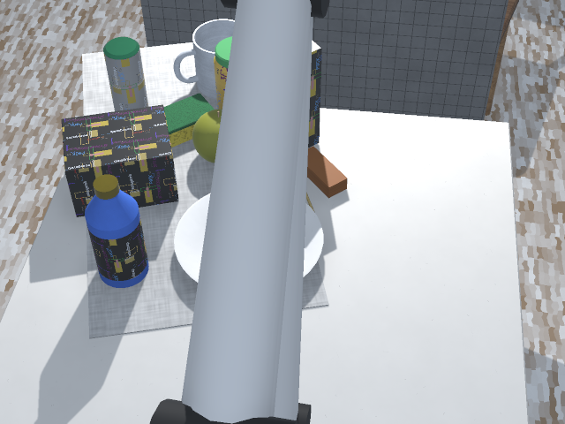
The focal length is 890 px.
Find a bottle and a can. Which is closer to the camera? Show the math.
Bottle: at (116, 234), depth ~ 109.8 cm
Can: at (125, 73), depth ~ 131.5 cm
Compare the depths: 109.8 < 131.5
Closer to the camera: bottle
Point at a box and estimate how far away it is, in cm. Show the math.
Location: (120, 155)
Edges: (64, 168), (171, 153)
Apparent span = sqrt((171 - 64)**2 + (168 - 153)**2) = 108 px
Physical span ~ 14.5 cm
Distance from the camera = focal length * physical span / apparent span = 890 * 14.5 / 108 = 119.5 cm
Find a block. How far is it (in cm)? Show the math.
Location: (325, 174)
Edges: (313, 182), (332, 163)
Apparent span = sqrt((332 - 313)**2 + (182 - 163)**2) = 27 px
Physical span ~ 4.0 cm
Distance from the camera = focal length * physical span / apparent span = 890 * 4.0 / 27 = 131.9 cm
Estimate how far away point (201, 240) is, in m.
1.219
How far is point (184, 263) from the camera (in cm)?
117.3
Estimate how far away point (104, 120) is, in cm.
126.3
